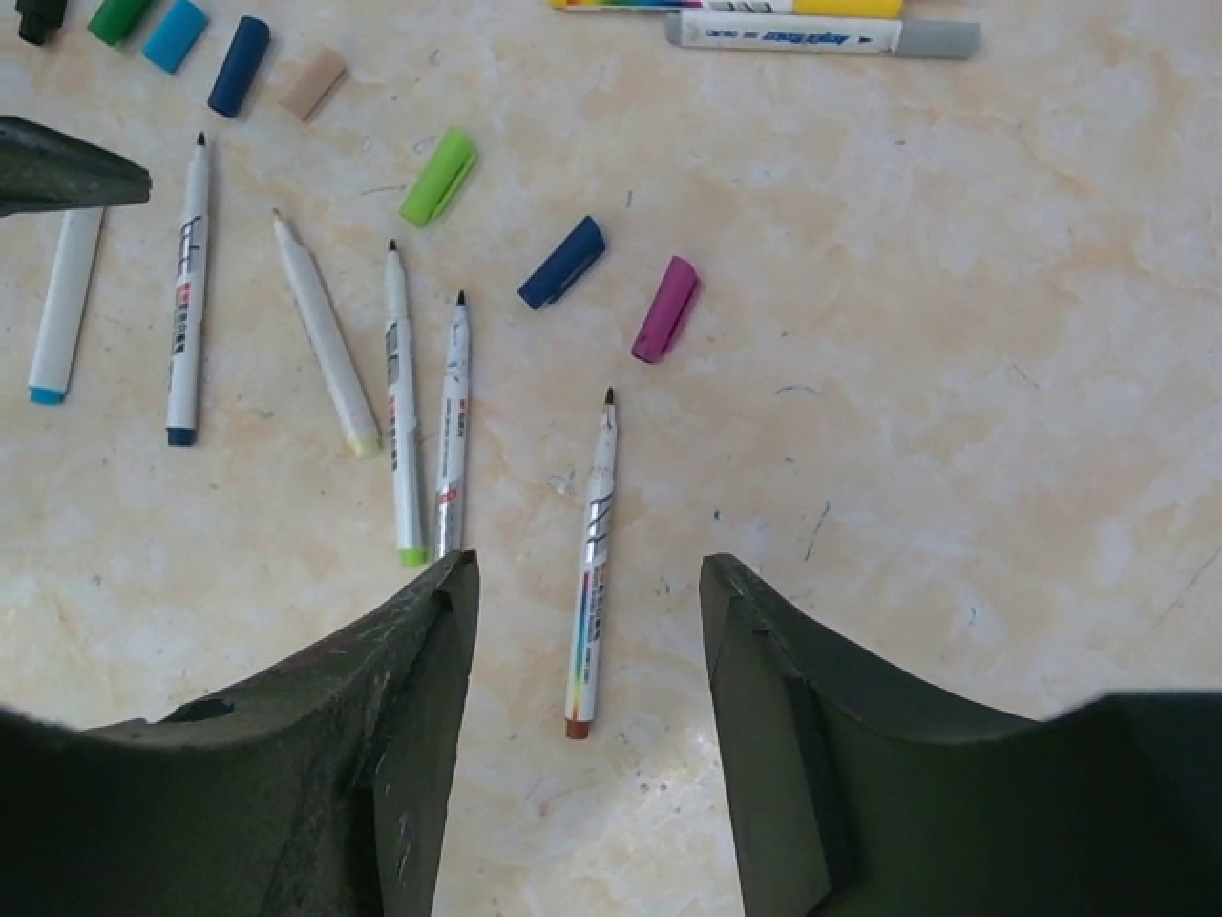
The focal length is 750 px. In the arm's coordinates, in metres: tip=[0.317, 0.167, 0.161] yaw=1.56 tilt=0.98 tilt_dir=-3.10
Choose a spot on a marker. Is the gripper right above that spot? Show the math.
Marker: at (592, 591)
Going straight down, the gripper lands at: (621, 556)
Gap right in the picture ≈ -0.011 m
Gap up in the picture ≈ -0.013 m
Picture right, in the arm's axes = (cos(yaw), sin(yaw)) = (cos(1.56), sin(1.56)) = (0.011, 1.000)
Picture up, in the arm's axes = (-sin(yaw), cos(yaw)) = (-1.000, 0.011)
Move = gap right × picture right + gap up × picture up = -0.011 × (0.011, 1.000) + (-0.013) × (-1.000, 0.011) = (0.013, -0.011) m
New position = tip + move = (0.317, 0.167) + (0.013, -0.011) = (0.330, 0.156) m
Length of the move = √(0.013² + (-0.011)²) = 0.017 m
Lined up (within 0.02 m)? 0.017 < 0.02, so yes
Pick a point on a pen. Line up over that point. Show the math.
Pen: at (401, 386)
Going straight down, the gripper lands at: (621, 556)
Gap right in the picture ≈ -0.089 m
Gap up in the picture ≈ 0.066 m
Picture right, in the arm's axes = (cos(yaw), sin(yaw)) = (cos(1.56), sin(1.56)) = (0.011, 1.000)
Picture up, in the arm's axes = (-sin(yaw), cos(yaw)) = (-1.000, 0.011)
Move = gap right × picture right + gap up × picture up = -0.089 × (0.011, 1.000) + 0.066 × (-1.000, 0.011) = (-0.067, -0.088) m
New position = tip + move = (0.317, 0.167) + (-0.067, -0.088) = (0.250, 0.079) m
Length of the move = √((-0.067)² + (-0.088)²) = 0.111 m
Lined up before the move (within 0.02 m)? 0.111 ≥ 0.02, so no
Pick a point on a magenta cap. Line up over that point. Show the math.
Magenta cap: at (680, 285)
Going straight down, the gripper lands at: (621, 556)
Gap right in the picture ≈ 0.022 m
Gap up in the picture ≈ 0.105 m
Picture right, in the arm's axes = (cos(yaw), sin(yaw)) = (cos(1.56), sin(1.56)) = (0.011, 1.000)
Picture up, in the arm's axes = (-sin(yaw), cos(yaw)) = (-1.000, 0.011)
Move = gap right × picture right + gap up × picture up = 0.022 × (0.011, 1.000) + 0.105 × (-1.000, 0.011) = (-0.105, 0.023) m
New position = tip + move = (0.317, 0.167) + (-0.105, 0.023) = (0.212, 0.190) m
Length of the move = √((-0.105)² + 0.023²) = 0.107 m
Lined up before the move (within 0.02 m)? 0.107 ≥ 0.02, so no
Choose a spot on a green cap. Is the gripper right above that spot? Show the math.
Green cap: at (440, 182)
Going straight down, the gripper lands at: (621, 556)
Gap right in the picture ≈ -0.076 m
Gap up in the picture ≈ 0.150 m
Picture right, in the arm's axes = (cos(yaw), sin(yaw)) = (cos(1.56), sin(1.56)) = (0.011, 1.000)
Picture up, in the arm's axes = (-sin(yaw), cos(yaw)) = (-1.000, 0.011)
Move = gap right × picture right + gap up × picture up = -0.076 × (0.011, 1.000) + 0.150 × (-1.000, 0.011) = (-0.151, -0.074) m
New position = tip + move = (0.317, 0.167) + (-0.151, -0.074) = (0.166, 0.093) m
Length of the move = √((-0.151)² + (-0.074)²) = 0.168 m
Lined up (within 0.02 m)? 0.168 ≥ 0.02, so no
